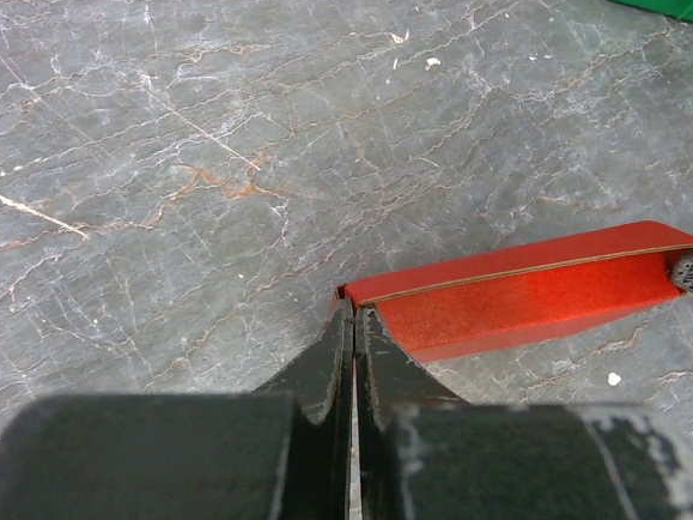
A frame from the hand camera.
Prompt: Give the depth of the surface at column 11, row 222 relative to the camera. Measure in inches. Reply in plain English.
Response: The distance from the camera to the surface at column 11, row 222 is 8.9in.

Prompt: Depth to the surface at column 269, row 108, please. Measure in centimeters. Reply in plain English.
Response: In this image, the depth of the surface at column 269, row 108 is roughly 25.6cm.

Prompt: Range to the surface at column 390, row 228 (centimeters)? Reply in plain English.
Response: From where the picture was taken, the surface at column 390, row 228 is about 24.6cm away.

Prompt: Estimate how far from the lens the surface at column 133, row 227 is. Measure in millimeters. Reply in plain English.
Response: The distance between the lens and the surface at column 133, row 227 is 233mm.

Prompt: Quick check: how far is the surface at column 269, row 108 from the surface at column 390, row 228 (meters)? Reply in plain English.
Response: The direct distance between the surface at column 269, row 108 and the surface at column 390, row 228 works out to 0.093m.

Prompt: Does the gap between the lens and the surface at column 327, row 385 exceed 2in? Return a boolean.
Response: True

